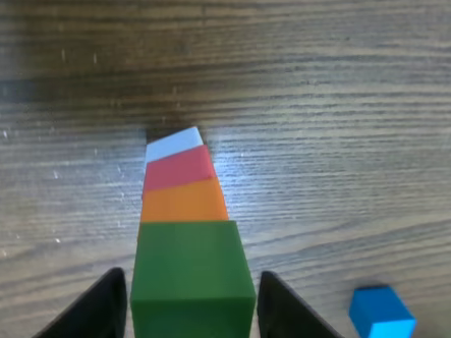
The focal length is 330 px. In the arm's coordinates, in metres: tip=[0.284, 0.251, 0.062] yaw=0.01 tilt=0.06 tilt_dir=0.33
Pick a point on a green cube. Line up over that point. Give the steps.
Green cube: pixel (191, 262)
Where the gripper would land: (191, 287)
Error right in the image ≈ -0.001 m
Error up in the image ≈ 0.021 m
Image right, in the arm's axes = (cos(yaw), sin(yaw)) = (cos(0.01), sin(0.01)) = (1.000, 0.010)
Image up, in the arm's axes = (-sin(yaw), cos(yaw)) = (-0.010, 1.000)
Move = error right × image right + error up × image up = -0.001 × (1.000, 0.010) + 0.021 × (-0.010, 1.000) = (-0.001, 0.021) m
New position = tip + move = (0.284, 0.251) + (-0.001, 0.021) = (0.283, 0.272) m
Length of the move = √((-0.001)² + 0.021²) = 0.021 m
Lined up to begin with (within 0.02 m)? 0.021 ≥ 0.02, so no
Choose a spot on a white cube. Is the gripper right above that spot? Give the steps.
White cube: pixel (173, 143)
Where the gripper would land: (191, 287)
Error right in the image ≈ -0.006 m
Error up in the image ≈ 0.021 m
Image right, in the arm's axes = (cos(yaw), sin(yaw)) = (cos(0.01), sin(0.01)) = (1.000, 0.010)
Image up, in the arm's axes = (-sin(yaw), cos(yaw)) = (-0.010, 1.000)
Move = error right × image right + error up × image up = -0.006 × (1.000, 0.010) + 0.021 × (-0.010, 1.000) = (-0.006, 0.021) m
New position = tip + move = (0.284, 0.251) + (-0.006, 0.021) = (0.278, 0.272) m
Length of the move = √((-0.006)² + 0.021²) = 0.022 m
Lined up (within 0.02 m)? 0.022 ≥ 0.02, so no
